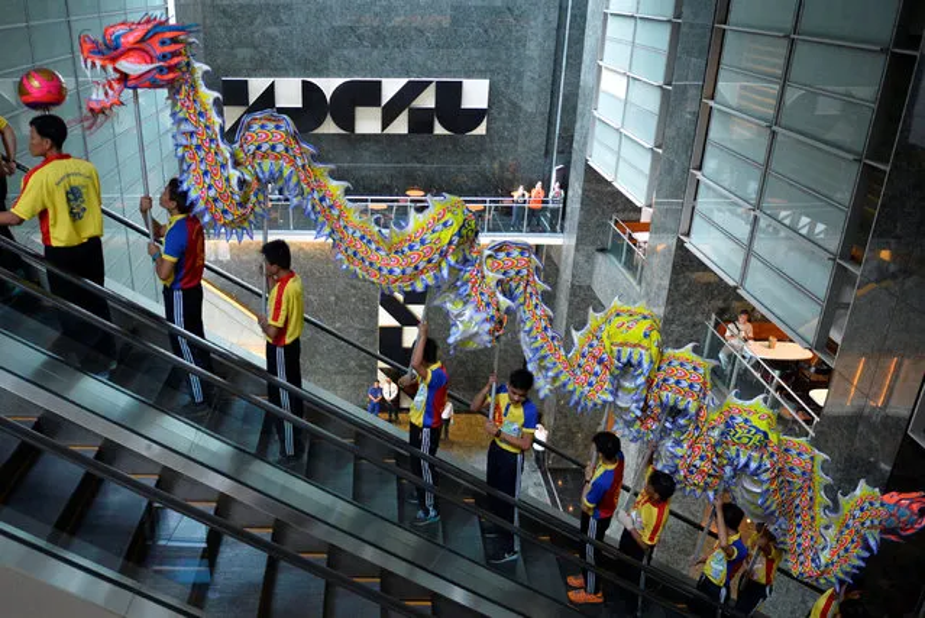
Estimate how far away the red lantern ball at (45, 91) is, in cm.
446.9
